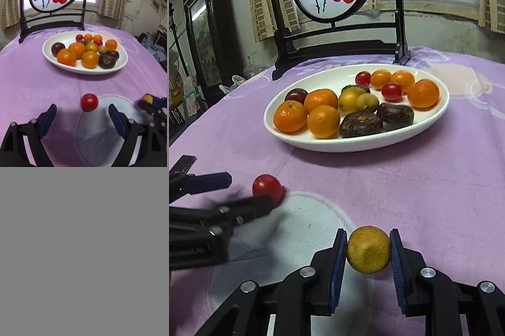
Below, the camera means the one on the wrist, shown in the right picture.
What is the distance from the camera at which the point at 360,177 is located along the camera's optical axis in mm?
189

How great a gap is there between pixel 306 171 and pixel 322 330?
152 millimetres

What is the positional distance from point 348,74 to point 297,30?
1.063 metres

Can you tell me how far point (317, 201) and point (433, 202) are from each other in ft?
0.336

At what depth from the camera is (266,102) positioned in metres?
0.383

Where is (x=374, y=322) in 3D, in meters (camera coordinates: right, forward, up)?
(0.020, 0.098, -0.099)

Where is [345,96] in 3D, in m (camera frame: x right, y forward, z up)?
(0.008, 0.236, 0.088)

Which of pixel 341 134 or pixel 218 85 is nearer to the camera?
pixel 341 134

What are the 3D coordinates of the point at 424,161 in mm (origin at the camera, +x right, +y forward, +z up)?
(87, 185, 7)

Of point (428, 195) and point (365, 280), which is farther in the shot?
point (428, 195)

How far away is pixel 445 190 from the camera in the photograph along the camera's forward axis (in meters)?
0.156

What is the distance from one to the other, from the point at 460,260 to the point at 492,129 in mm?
182

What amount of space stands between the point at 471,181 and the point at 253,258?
0.694 feet

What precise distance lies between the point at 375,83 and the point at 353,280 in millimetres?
282

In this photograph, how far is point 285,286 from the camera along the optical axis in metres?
0.066

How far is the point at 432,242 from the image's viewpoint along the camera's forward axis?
0.128 metres

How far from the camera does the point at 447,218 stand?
5.42 inches

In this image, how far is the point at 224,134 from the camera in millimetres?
331

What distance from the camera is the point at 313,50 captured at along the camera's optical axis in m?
0.495

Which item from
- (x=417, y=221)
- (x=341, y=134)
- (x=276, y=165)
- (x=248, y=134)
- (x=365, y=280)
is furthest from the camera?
(x=248, y=134)

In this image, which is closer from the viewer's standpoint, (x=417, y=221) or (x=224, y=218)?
(x=224, y=218)

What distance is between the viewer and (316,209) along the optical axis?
173 mm

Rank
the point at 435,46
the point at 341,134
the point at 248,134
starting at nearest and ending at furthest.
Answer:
the point at 341,134, the point at 248,134, the point at 435,46
